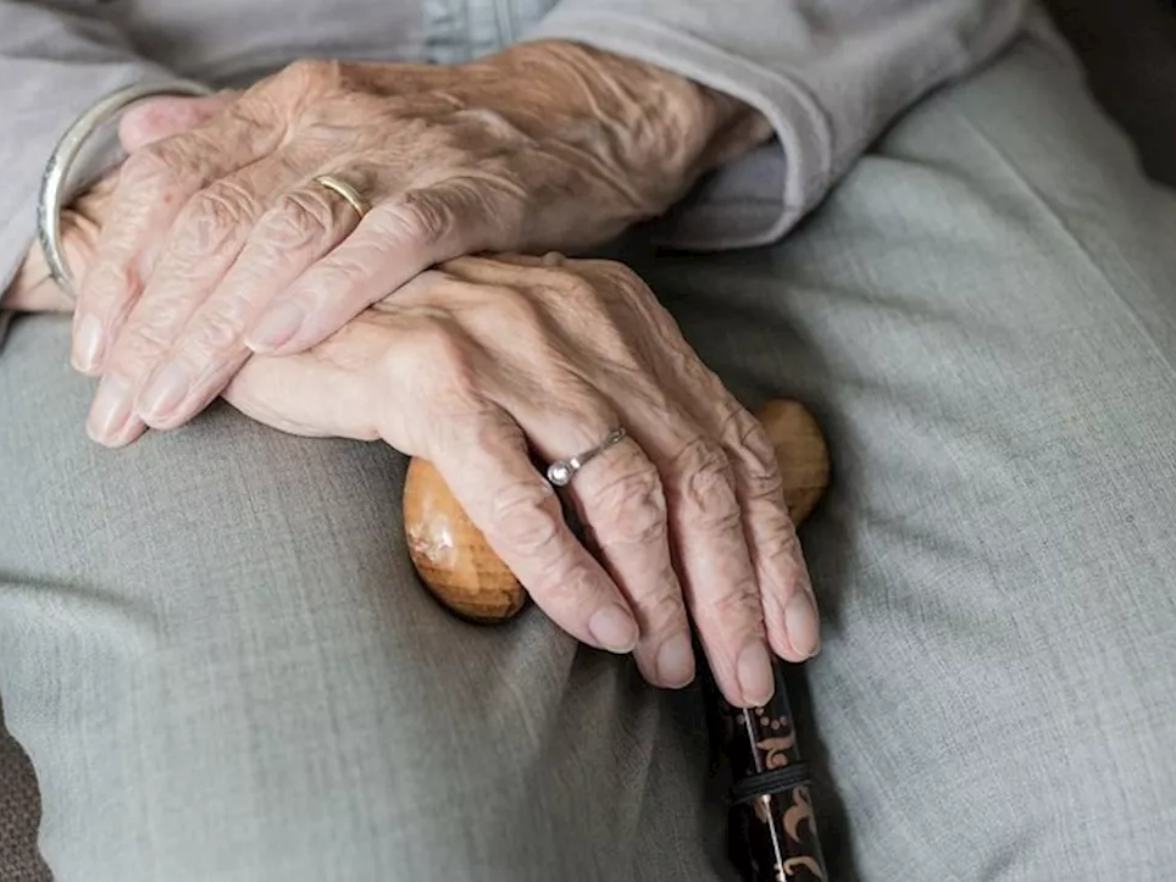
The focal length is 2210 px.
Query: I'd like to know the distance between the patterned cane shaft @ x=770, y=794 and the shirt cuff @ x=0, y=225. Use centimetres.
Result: 28.6 centimetres
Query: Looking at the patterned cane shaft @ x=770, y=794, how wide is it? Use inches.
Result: Somewhere near 0.9 inches.
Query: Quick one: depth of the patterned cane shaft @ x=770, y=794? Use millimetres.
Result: About 632 millimetres.
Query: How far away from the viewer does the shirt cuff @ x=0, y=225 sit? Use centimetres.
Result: Around 66.7 centimetres.
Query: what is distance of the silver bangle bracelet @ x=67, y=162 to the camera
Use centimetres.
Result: The camera is 66.5 centimetres from the silver bangle bracelet @ x=67, y=162.
